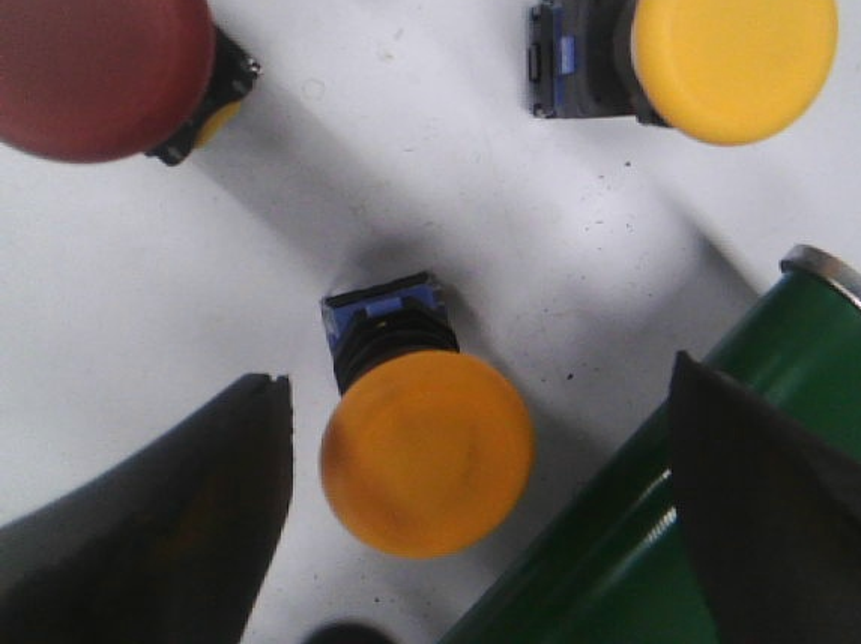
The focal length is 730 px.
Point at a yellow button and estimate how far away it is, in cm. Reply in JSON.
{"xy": [737, 17], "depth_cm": 12.8}
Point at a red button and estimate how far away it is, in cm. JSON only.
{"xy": [105, 14], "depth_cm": 10.7}
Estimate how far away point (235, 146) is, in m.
0.185
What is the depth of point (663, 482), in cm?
15.1
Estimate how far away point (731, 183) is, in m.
0.217
